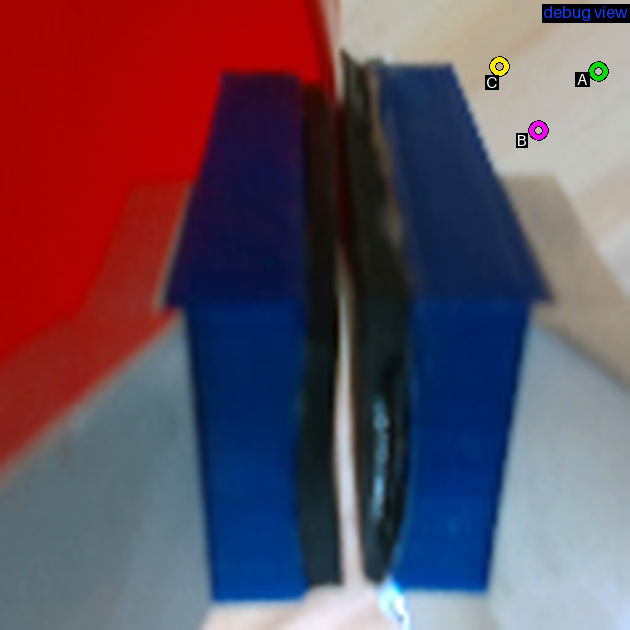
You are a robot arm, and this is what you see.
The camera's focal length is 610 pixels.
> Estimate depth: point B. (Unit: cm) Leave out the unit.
26.3
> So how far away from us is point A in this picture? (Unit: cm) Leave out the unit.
25.2
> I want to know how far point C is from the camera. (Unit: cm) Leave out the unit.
24.2
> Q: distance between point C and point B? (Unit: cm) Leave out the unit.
3.4
